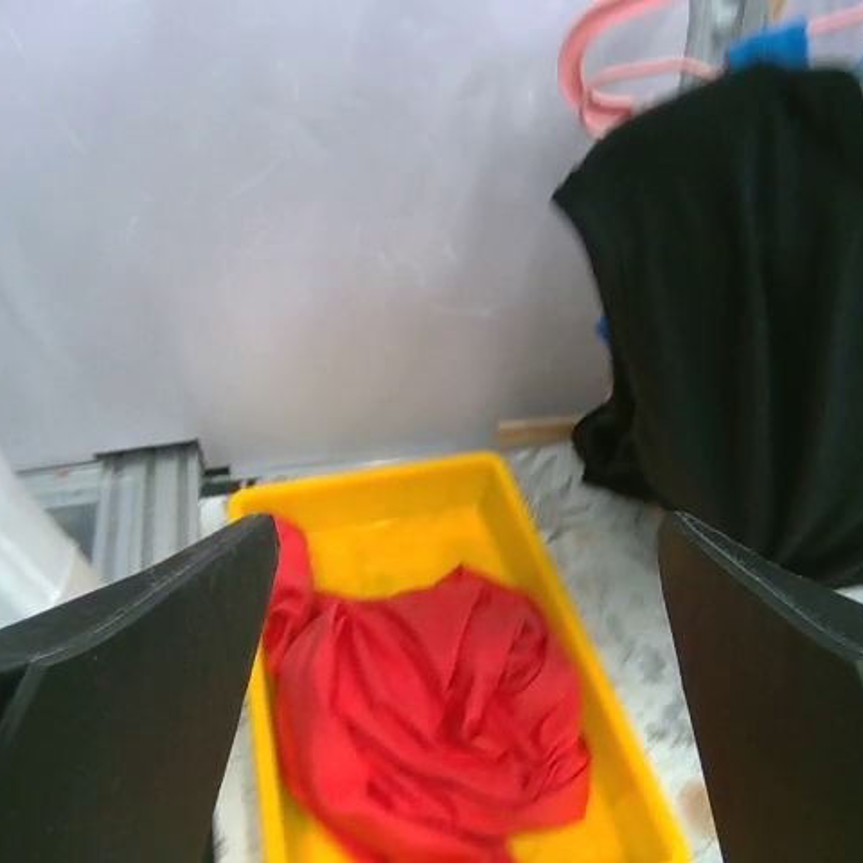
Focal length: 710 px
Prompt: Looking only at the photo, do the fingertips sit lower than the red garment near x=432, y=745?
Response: No.

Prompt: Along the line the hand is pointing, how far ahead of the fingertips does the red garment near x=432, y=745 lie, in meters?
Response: Approximately 0.06 m.

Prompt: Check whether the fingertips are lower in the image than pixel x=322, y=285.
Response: Yes.

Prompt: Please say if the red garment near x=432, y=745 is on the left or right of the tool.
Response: Left, that's it.

